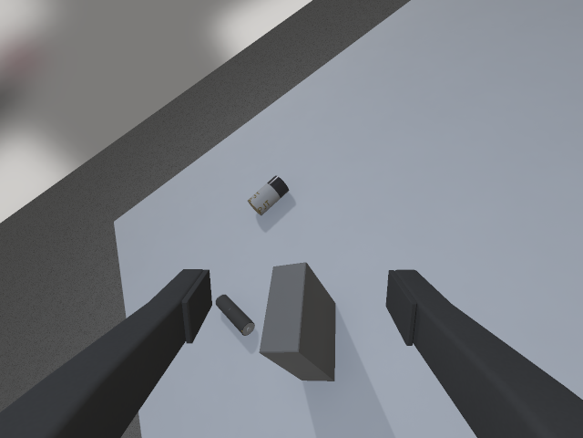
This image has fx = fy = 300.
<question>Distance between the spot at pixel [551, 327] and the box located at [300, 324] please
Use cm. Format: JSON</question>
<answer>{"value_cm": 20.9}</answer>
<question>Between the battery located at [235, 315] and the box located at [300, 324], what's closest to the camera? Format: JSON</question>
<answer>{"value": "box"}</answer>
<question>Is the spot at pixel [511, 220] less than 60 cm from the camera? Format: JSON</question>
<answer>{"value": true}</answer>
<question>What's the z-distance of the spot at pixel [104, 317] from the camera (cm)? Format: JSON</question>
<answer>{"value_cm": 192.1}</answer>
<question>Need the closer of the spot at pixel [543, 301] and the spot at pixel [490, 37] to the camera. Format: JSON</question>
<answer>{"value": "spot at pixel [543, 301]"}</answer>
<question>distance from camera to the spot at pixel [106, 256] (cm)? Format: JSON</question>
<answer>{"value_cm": 236.1}</answer>
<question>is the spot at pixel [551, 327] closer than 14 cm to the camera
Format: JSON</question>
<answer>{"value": false}</answer>
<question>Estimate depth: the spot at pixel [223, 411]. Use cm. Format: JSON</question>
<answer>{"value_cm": 31.7}</answer>
